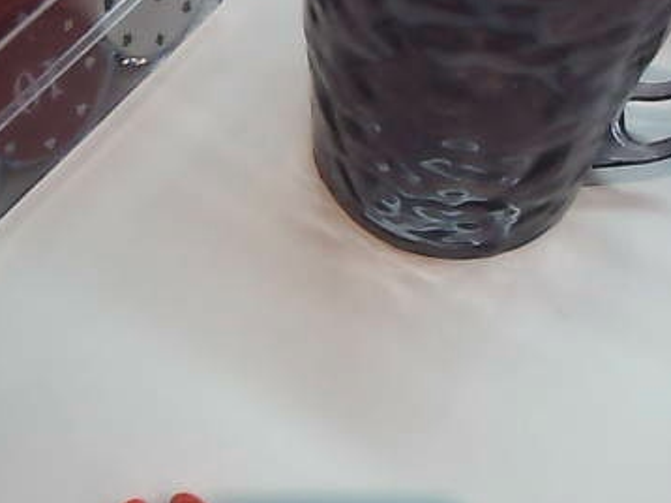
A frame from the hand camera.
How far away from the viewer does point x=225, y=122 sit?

0.232 m

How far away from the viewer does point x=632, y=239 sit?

0.216 m

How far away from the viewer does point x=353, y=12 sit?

0.152 m

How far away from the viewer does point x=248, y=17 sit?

0.249 m

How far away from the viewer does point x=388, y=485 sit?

0.187 m

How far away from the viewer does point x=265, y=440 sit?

0.191 m

